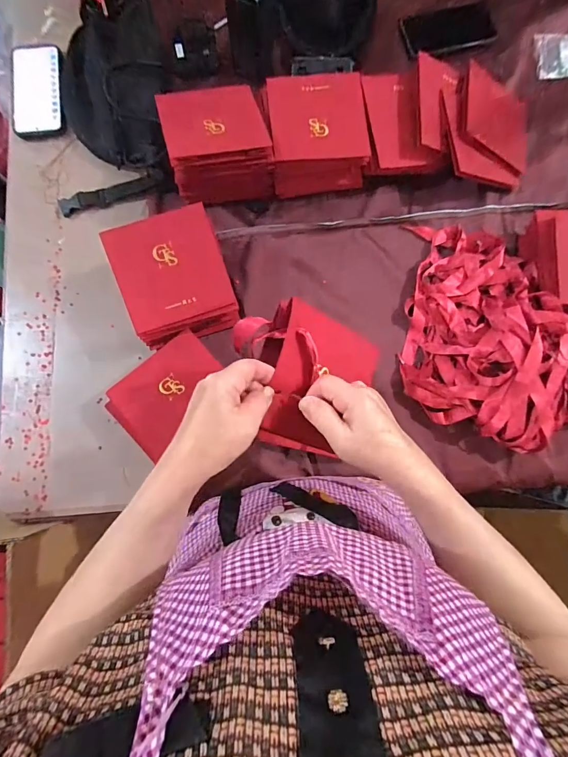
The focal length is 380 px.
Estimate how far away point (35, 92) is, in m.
0.604
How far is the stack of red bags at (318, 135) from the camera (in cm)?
58.8
